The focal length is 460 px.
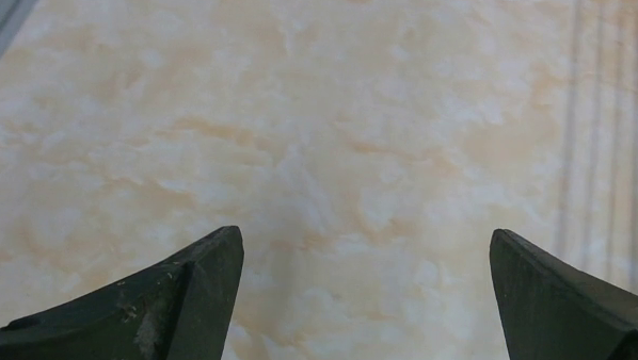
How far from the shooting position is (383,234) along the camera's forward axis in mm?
291

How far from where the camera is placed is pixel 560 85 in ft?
1.119

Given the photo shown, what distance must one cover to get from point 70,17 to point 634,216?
0.418m

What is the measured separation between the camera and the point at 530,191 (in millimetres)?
308

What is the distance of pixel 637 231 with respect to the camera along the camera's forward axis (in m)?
0.302

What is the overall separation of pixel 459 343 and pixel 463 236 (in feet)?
0.218

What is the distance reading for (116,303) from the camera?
8.9 cm

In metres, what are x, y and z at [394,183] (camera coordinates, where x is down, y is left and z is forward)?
(0.003, -0.050, 0.304)

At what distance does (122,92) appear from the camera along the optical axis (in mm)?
315

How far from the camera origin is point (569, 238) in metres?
0.297

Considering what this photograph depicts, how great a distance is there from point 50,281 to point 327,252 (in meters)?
0.156

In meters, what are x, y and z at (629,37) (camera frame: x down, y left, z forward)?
(-0.121, -0.262, 0.363)

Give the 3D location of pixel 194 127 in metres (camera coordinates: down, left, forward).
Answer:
(-0.034, 0.080, 0.309)

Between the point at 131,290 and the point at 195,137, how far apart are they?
220mm

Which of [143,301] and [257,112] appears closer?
[143,301]

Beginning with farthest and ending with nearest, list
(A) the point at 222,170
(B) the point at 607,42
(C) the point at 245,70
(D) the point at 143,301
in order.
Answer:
(B) the point at 607,42, (C) the point at 245,70, (A) the point at 222,170, (D) the point at 143,301

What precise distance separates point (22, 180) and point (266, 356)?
0.179 metres

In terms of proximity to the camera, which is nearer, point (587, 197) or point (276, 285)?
point (276, 285)

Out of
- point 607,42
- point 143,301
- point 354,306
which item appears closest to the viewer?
point 143,301

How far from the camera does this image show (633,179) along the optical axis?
12.45 inches

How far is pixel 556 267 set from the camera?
0.102 meters
